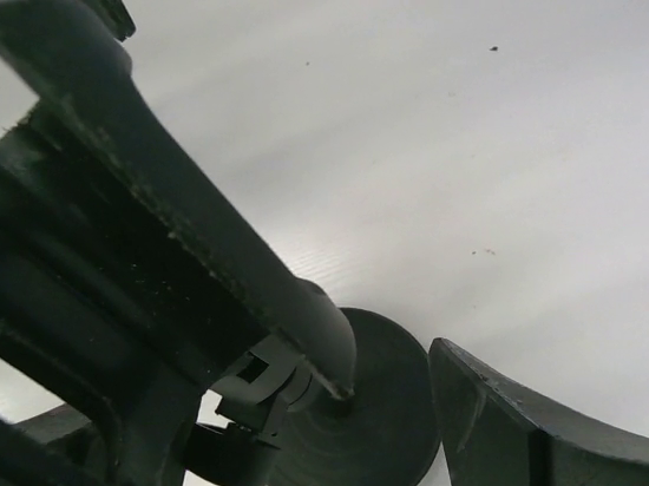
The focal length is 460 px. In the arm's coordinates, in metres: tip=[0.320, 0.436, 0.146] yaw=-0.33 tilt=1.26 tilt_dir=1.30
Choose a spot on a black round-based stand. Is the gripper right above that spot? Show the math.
Black round-based stand: at (358, 453)
Going straight down, the gripper lands at: (352, 400)
Offset right in the picture ≈ 0.003 m
Offset up in the picture ≈ -0.027 m
Picture right, in the arm's axes = (cos(yaw), sin(yaw)) = (cos(-0.33), sin(-0.33)) = (0.946, -0.324)
Picture up, in the arm's axes = (-sin(yaw), cos(yaw)) = (0.324, 0.946)
Move = offset right × picture right + offset up × picture up = 0.003 × (0.946, -0.324) + (-0.027) × (0.324, 0.946) = (-0.006, -0.027) m
New position = tip + move = (0.320, 0.436) + (-0.006, -0.027) = (0.314, 0.409) m
Length of the move = √((-0.006)² + (-0.027)²) = 0.028 m
Lined up (within 0.02 m)? 0.028 ≥ 0.02, so no
